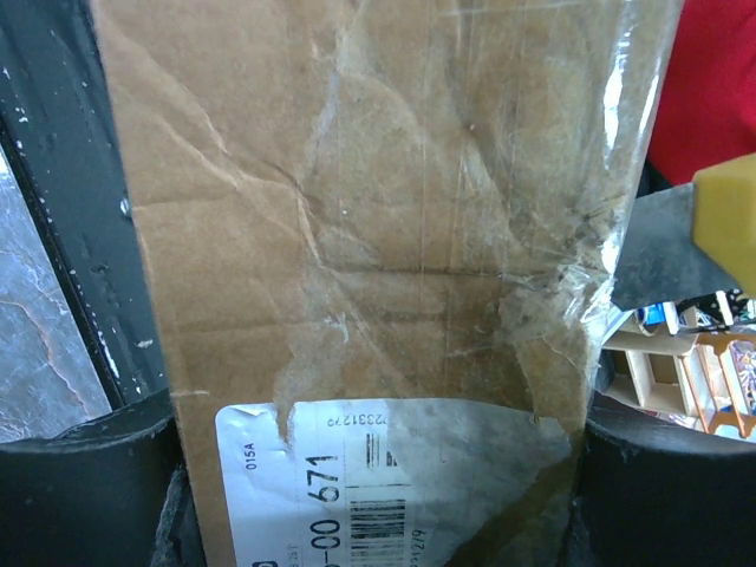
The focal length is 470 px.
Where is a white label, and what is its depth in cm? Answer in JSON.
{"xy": [371, 484], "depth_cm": 7.8}
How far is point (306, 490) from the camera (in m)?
0.077
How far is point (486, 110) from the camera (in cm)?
6.2
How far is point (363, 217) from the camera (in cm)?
6.6
